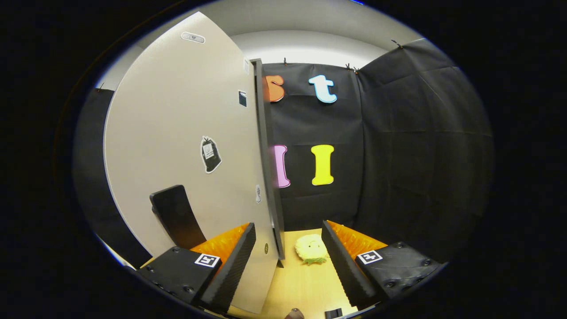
What's the range from the camera to the pale yellow fluffy shoe at (311, 248)?
The pale yellow fluffy shoe at (311, 248) sits about 0.516 metres away.
Give the 3D distance separating the point at (295, 158) and the pale yellow fluffy shoe at (311, 248).
That's roughly 0.581 metres.
Of the two, the point at (299, 241) and the point at (295, 158), which one is farther back?
That would be the point at (295, 158).
the point at (296, 239) vs the point at (331, 86), which is further away
That would be the point at (331, 86).
